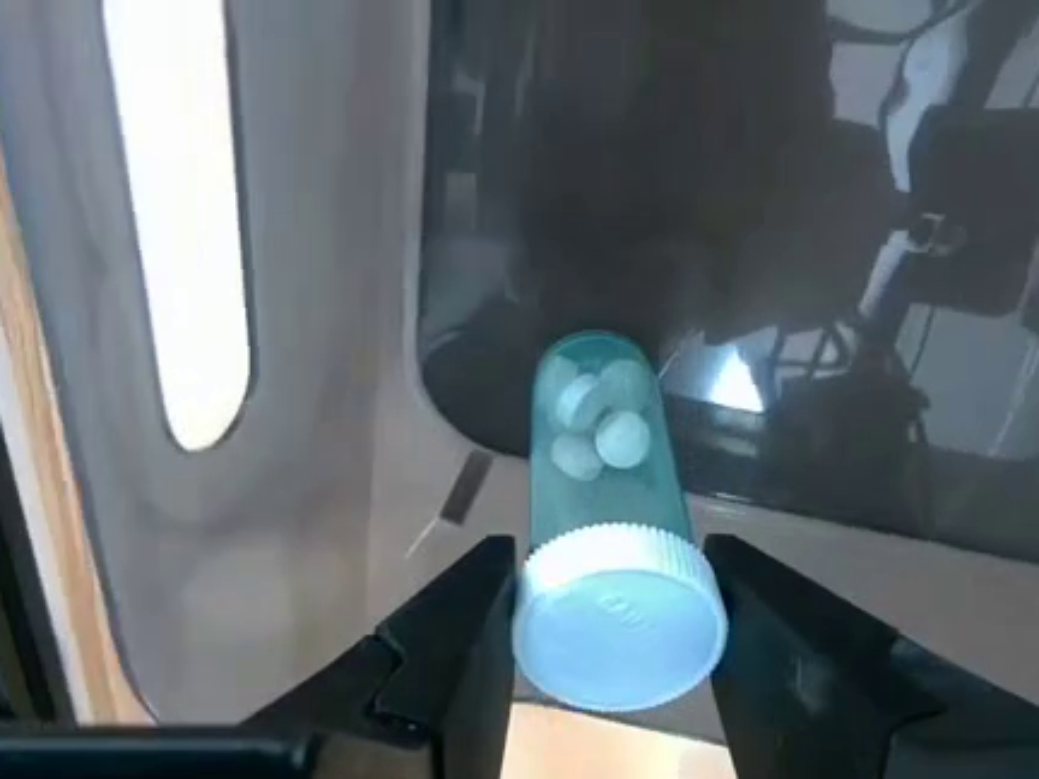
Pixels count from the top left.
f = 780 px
Say the depth of the white cap @ (x=621, y=611). Use cm. Use a full sentence.

The range from the camera to the white cap @ (x=621, y=611) is 8.9 cm.

Could you tell me the width of the white cap @ (x=621, y=611) in cm? Use a full sentence.

A gripper closing on the white cap @ (x=621, y=611) needs an opening of about 2.4 cm.

